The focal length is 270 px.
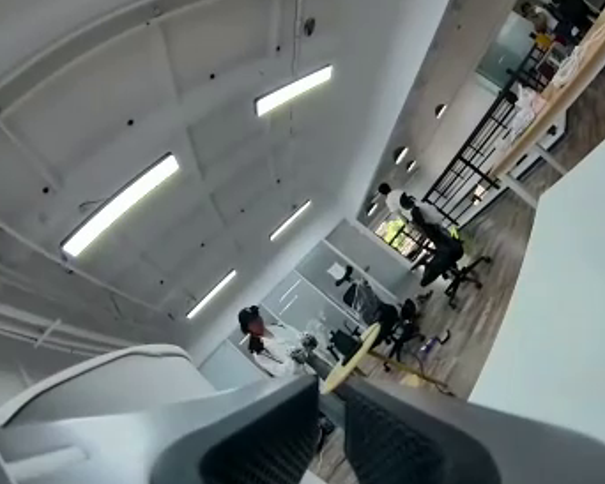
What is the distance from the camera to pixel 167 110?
7.758 feet

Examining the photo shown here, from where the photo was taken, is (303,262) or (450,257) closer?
(450,257)

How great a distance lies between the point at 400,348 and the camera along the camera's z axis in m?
2.603

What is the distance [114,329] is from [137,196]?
10.196 feet

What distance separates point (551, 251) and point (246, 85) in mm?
3399

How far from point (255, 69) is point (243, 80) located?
0.657ft

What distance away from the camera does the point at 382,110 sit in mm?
3789

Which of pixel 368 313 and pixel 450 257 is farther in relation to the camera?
pixel 368 313

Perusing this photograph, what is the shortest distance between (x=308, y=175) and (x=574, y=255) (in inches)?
233.98

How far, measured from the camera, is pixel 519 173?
2.897 metres

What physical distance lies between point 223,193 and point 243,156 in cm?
67.1

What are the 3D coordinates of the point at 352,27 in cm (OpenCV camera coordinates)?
(63.2, -298.6, 307.1)

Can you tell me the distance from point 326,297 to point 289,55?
395.8 cm

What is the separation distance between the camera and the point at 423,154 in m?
4.998

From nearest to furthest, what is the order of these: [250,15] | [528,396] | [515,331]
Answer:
[528,396] → [515,331] → [250,15]

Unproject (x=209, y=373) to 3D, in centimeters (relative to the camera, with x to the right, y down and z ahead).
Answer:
(-186.7, 257.7, 485.4)

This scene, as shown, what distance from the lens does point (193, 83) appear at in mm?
2383

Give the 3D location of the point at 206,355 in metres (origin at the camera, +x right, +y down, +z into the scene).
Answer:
(-1.910, 2.208, 4.875)

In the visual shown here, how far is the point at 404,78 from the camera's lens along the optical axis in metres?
3.167

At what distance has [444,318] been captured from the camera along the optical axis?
88.47 inches

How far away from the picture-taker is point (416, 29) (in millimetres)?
2561

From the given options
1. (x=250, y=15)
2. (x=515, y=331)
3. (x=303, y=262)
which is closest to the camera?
(x=515, y=331)

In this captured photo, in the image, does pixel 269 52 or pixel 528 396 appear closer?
pixel 528 396
